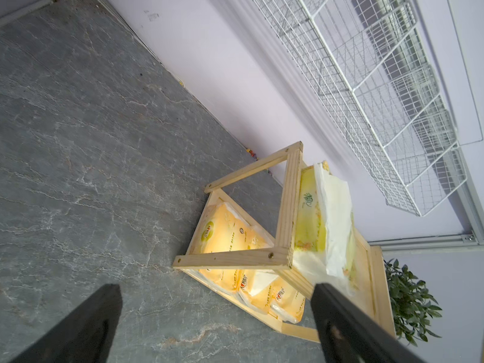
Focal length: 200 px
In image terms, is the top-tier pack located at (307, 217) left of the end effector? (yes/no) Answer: no
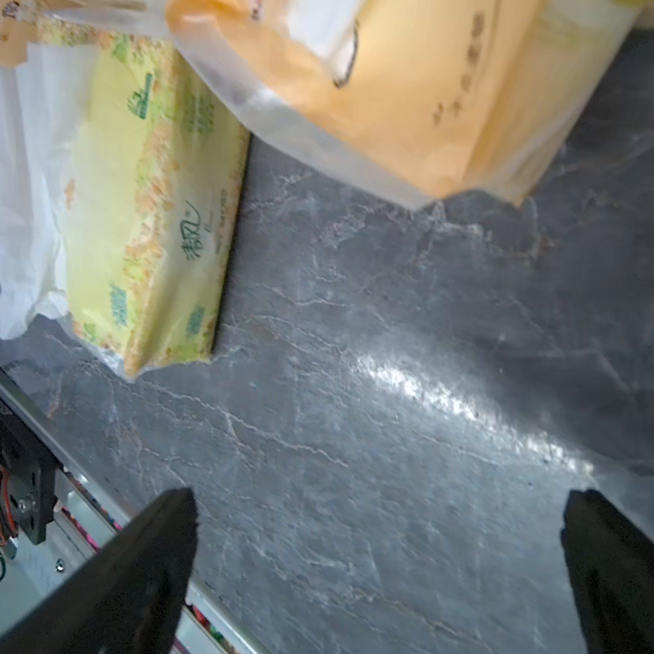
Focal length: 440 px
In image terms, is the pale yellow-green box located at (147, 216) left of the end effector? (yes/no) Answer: yes
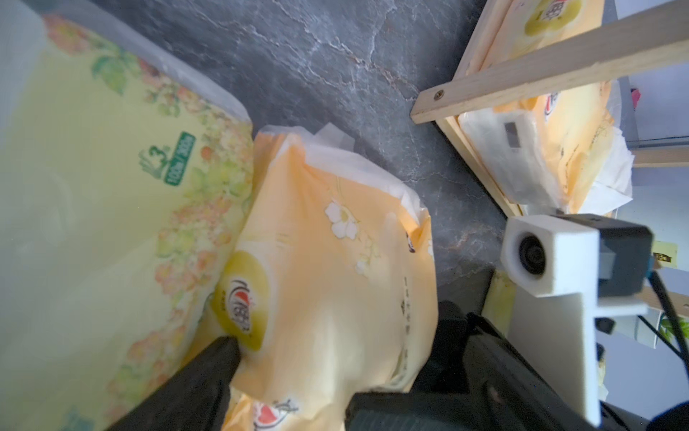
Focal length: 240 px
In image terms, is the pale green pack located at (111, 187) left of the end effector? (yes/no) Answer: yes
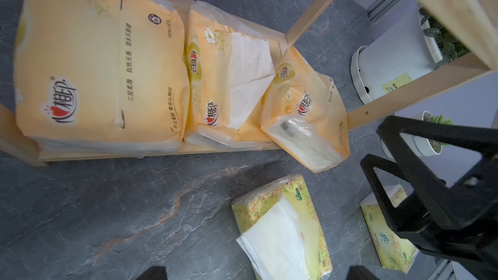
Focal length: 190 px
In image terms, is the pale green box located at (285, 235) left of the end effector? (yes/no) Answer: no
